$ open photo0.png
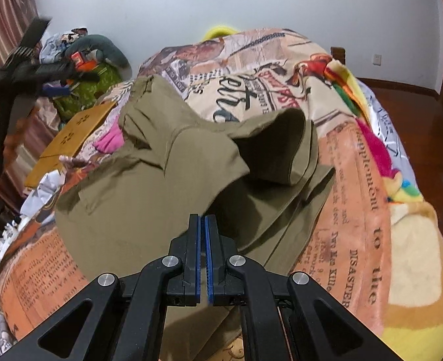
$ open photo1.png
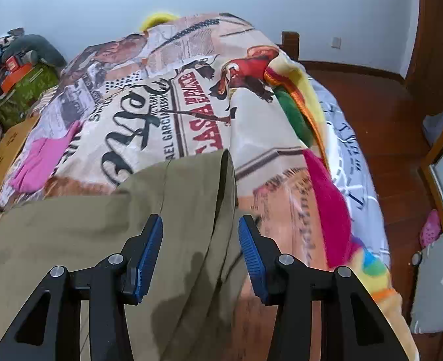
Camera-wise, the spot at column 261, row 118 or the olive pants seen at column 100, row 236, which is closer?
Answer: The olive pants seen at column 100, row 236
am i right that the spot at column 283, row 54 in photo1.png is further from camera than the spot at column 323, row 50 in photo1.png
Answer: No
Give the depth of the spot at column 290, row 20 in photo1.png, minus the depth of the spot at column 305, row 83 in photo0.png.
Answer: 66.8 centimeters
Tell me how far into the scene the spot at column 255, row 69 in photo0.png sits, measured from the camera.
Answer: 53.3 centimeters
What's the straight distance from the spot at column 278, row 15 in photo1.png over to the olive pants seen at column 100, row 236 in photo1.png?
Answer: 151.2 centimeters
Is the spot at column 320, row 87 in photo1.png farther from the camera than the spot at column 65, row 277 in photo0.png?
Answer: Yes
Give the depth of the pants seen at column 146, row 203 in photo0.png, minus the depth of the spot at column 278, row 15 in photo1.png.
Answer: -78.1 centimeters
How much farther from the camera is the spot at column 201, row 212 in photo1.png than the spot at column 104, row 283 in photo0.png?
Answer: 13.2 centimeters
